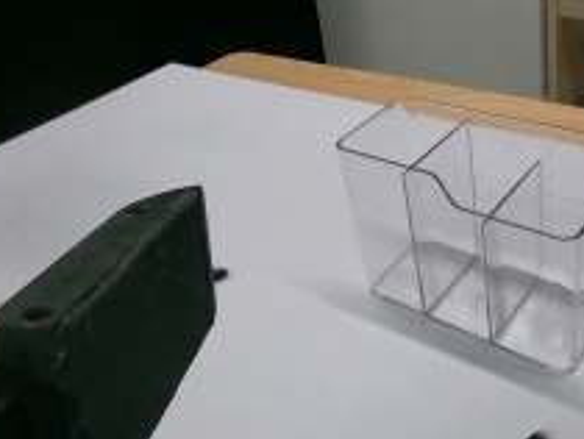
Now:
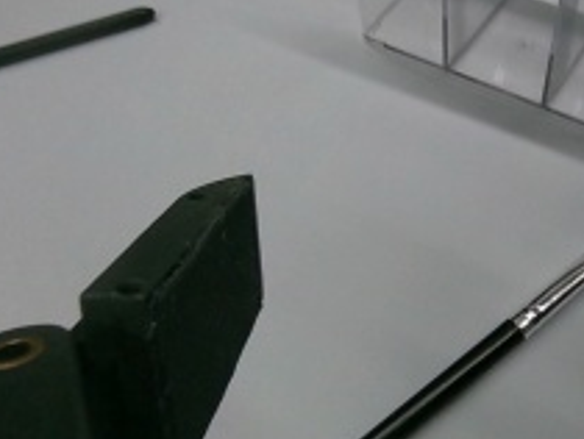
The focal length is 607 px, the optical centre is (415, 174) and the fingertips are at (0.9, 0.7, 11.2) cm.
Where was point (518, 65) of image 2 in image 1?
[477, 311]
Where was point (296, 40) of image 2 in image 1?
[324, 292]
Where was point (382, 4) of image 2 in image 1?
[385, 267]
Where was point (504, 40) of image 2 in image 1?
[468, 293]
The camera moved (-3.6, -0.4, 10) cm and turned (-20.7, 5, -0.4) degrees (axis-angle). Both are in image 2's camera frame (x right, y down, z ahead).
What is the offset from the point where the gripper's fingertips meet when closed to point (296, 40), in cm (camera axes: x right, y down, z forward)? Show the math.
In image 1: (324, 292)
Lens distortion: small, but the parallax is too slight for a reliable depth
Estimated depth ~ 25.5 cm
Right of the camera = (x - centre x) * depth / focal length = (296 - 415) * 25.5 / 607 = -5.0 cm
Down from the camera = (y - centre y) * depth / focal length = (40 - 174) * 25.5 / 607 = -5.6 cm
Offset = (right, down, depth) - fingertips = (-5.0, -5.6, 25.5) - (0.9, 0.7, 11.2) = (-5.9, -6.3, 14.3) cm
Is that point where the fingertips would close? no
